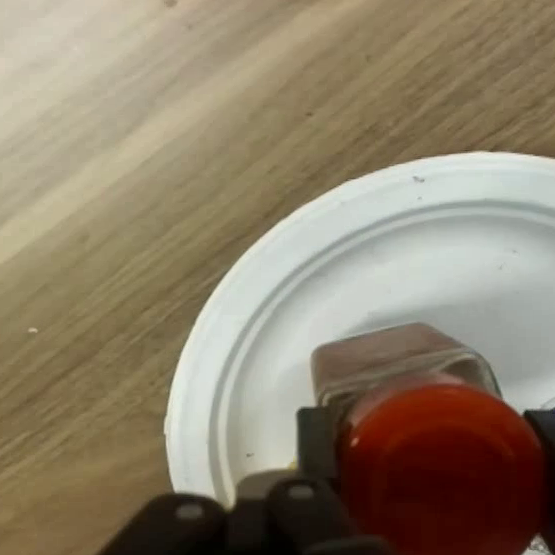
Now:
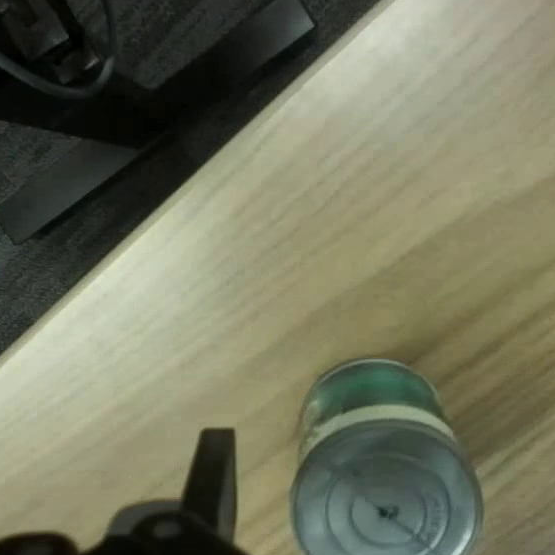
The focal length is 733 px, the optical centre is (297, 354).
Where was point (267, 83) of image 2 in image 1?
out of view
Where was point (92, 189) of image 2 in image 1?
out of view
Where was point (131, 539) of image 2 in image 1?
on the gripper
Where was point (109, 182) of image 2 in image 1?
out of view
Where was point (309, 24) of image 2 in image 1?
out of view
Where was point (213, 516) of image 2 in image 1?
on the gripper
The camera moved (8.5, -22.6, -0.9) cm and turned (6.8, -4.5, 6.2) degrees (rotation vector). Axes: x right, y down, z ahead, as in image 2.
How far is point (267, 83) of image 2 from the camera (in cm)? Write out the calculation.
Same point in image 1: out of view, so can't triangulate
Estimated depth ~ 121.3 cm
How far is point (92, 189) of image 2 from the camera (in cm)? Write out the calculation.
Same point in image 1: out of view, so can't triangulate
Estimated depth ~ 120.4 cm
